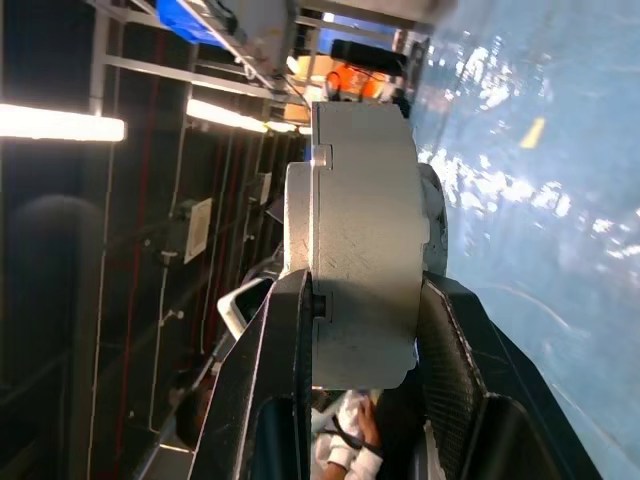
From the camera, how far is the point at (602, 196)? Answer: That's 8.9 in.
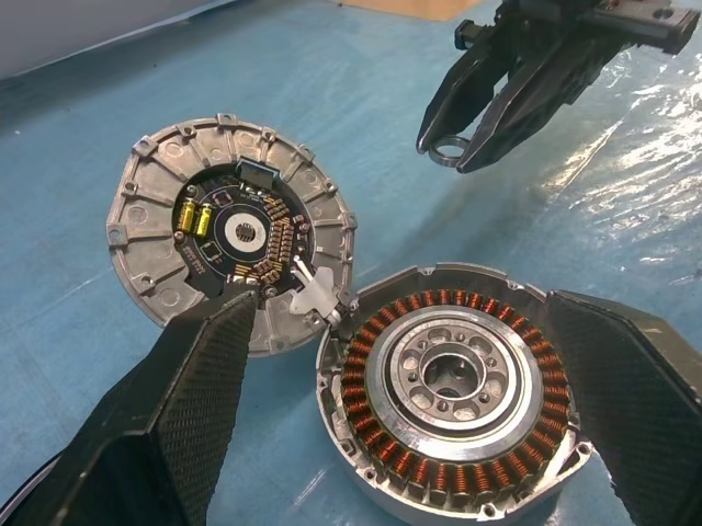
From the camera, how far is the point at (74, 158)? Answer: That's 13.7 in.
